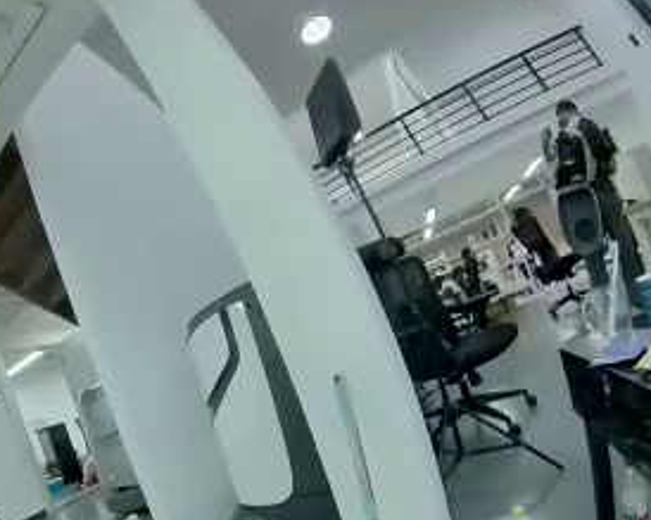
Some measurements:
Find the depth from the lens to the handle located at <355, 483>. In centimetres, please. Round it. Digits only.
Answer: 70
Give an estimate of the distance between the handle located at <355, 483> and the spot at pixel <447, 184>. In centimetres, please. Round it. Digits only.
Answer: 656
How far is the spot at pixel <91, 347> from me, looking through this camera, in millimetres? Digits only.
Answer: 1186
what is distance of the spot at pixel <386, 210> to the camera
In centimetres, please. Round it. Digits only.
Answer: 664
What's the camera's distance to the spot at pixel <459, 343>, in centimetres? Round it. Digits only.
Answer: 204
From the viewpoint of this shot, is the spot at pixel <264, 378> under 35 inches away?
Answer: No
